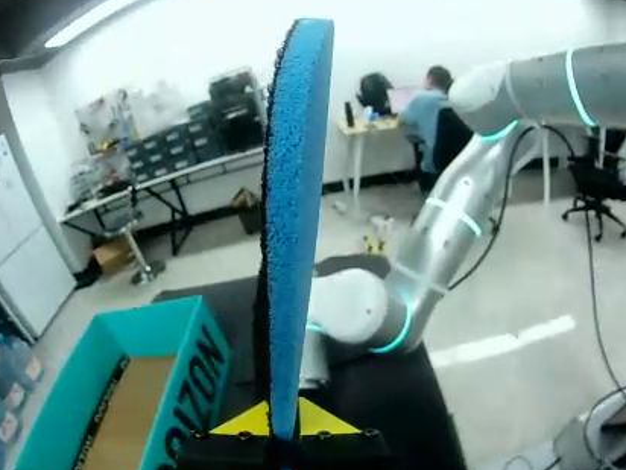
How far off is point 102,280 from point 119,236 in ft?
1.627

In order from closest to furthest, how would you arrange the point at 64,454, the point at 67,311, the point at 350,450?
the point at 350,450 → the point at 64,454 → the point at 67,311

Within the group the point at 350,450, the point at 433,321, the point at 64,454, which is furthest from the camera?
the point at 433,321

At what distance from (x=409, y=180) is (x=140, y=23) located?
3127 millimetres

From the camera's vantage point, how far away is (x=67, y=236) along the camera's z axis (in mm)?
2710

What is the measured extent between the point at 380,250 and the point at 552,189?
2.127 metres

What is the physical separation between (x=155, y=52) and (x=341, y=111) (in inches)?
72.69

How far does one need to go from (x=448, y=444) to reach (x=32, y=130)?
12.707 feet

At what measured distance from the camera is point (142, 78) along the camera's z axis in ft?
8.279

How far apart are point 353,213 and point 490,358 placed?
1.786 m

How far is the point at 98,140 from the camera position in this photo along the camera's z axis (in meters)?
2.760

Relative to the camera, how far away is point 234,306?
29.84 inches

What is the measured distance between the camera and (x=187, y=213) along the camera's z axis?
327.6 centimetres

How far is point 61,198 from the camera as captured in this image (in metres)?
2.675

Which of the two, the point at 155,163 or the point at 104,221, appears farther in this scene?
the point at 104,221

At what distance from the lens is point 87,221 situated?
3.037m

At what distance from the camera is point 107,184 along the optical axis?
273.5cm

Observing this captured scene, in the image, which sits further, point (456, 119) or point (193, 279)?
point (193, 279)

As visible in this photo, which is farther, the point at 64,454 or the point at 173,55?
the point at 173,55

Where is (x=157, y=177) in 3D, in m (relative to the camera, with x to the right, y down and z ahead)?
(-1.359, -0.548, 2.582)

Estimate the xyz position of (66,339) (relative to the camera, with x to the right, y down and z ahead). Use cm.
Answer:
(-207.1, 81.3, 200.0)

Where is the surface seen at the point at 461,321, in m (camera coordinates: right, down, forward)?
(0.794, 0.433, 1.531)

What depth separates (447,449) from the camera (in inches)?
14.40
